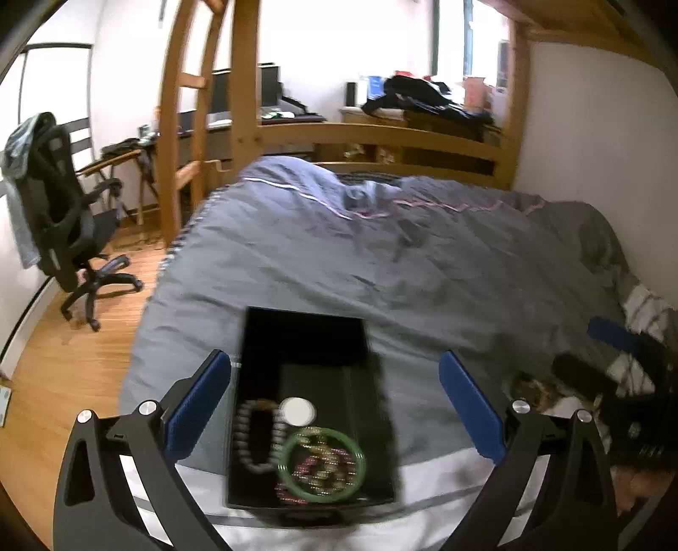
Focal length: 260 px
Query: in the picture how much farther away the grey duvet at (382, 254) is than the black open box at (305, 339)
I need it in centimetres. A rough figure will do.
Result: My estimate is 18 cm.
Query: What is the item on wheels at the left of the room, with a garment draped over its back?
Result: It is a black office chair.
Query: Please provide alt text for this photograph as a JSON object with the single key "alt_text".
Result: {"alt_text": "A robotic gripper's view of an open black box holding bracelets and a white disc, resting on a bed with grey bedding in a furnished room."}
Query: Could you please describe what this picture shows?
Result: The picture shows a gripper with blue-padded fingers in front of a wooden-framed bed, on which rests an open black box containing jewellery, with a desk and a chair in the background.
